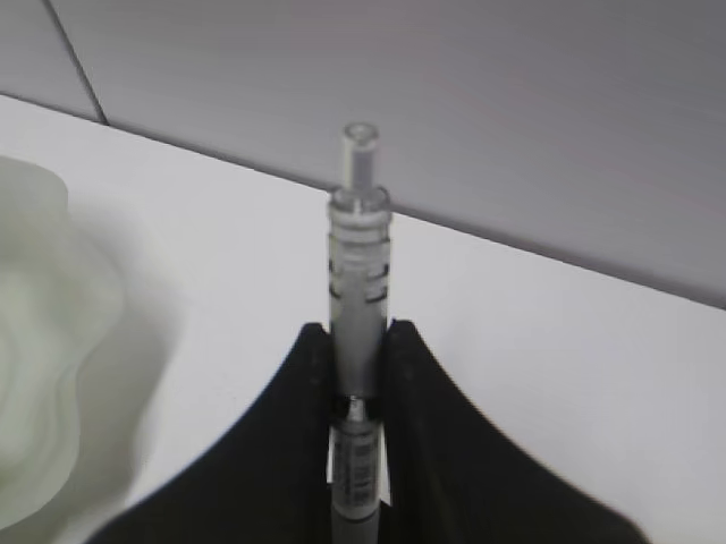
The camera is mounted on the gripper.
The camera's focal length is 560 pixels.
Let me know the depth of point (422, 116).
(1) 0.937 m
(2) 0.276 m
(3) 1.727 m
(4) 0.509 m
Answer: (2) 0.276 m
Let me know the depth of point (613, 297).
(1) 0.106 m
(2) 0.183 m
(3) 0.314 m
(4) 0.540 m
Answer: (3) 0.314 m
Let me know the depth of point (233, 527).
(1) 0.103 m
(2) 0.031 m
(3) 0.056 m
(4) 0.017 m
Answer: (3) 0.056 m
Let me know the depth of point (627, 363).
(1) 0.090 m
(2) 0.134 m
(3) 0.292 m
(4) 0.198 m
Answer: (3) 0.292 m
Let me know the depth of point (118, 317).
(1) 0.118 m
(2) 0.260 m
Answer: (2) 0.260 m
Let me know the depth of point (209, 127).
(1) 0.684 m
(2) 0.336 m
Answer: (2) 0.336 m
